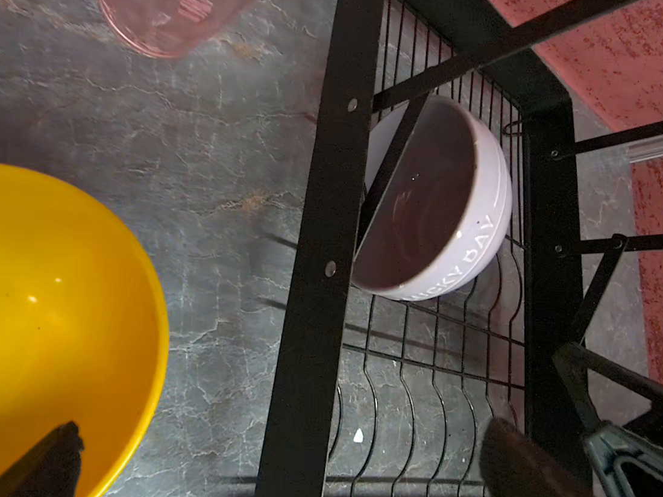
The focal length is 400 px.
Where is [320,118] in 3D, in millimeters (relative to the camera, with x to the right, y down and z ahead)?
(-8, -82, 266)

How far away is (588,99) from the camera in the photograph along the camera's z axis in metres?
0.722

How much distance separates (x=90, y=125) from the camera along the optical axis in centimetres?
19.4

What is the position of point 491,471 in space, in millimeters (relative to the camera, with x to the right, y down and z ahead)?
(35, 46, 101)

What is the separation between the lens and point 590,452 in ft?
0.692

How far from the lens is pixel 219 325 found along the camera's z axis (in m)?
0.234

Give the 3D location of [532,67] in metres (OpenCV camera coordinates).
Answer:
(0.192, -0.166, 0.410)

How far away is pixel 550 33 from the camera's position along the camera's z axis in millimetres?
166

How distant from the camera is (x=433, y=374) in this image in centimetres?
35.6

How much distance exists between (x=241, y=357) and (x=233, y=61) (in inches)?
6.97

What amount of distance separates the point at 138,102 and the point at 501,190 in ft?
0.649

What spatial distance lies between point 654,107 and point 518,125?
1.376 feet

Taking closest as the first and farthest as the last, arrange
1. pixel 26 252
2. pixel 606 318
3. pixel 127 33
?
pixel 26 252 → pixel 127 33 → pixel 606 318

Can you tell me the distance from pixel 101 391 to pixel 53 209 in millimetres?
67

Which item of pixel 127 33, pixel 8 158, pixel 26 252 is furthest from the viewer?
pixel 127 33

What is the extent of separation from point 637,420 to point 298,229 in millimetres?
244

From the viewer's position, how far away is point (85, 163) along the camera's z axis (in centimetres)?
19.2

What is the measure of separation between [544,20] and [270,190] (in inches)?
6.60

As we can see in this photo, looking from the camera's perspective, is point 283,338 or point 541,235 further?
point 541,235

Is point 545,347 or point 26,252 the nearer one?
point 26,252

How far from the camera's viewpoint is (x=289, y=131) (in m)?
0.283

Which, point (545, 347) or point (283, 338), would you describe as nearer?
point (283, 338)

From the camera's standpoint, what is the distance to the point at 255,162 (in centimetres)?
26.1
